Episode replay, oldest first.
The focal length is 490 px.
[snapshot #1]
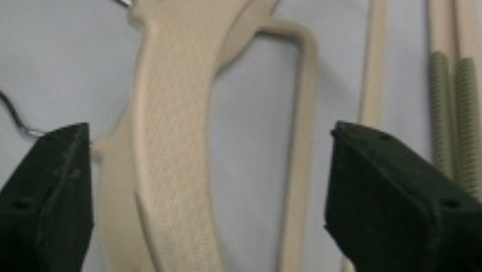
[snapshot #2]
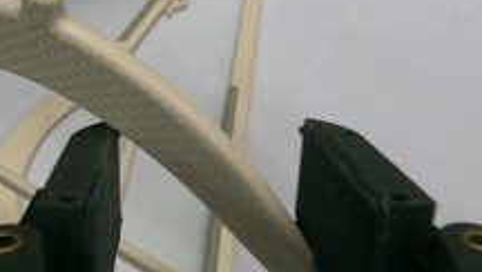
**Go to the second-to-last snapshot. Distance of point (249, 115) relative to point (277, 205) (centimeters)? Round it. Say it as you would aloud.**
Four centimetres.

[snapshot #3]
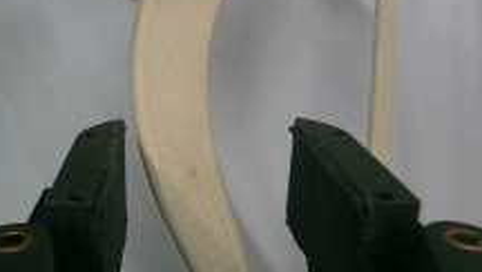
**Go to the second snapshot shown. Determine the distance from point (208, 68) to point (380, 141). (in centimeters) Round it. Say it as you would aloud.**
Eleven centimetres.

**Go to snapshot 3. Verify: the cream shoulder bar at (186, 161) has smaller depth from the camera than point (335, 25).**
Yep.

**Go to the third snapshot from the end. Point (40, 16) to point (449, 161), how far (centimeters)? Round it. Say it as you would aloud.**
Seventeen centimetres.

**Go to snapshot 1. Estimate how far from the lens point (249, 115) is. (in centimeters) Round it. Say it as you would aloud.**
Nineteen centimetres.

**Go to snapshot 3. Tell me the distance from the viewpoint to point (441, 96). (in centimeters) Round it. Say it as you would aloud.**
Seventeen centimetres.

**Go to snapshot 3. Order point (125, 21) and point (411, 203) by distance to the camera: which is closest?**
Point (411, 203).

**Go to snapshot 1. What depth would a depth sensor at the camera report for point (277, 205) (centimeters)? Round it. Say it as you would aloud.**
Seventeen centimetres.

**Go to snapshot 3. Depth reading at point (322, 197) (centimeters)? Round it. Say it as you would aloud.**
Nine centimetres.

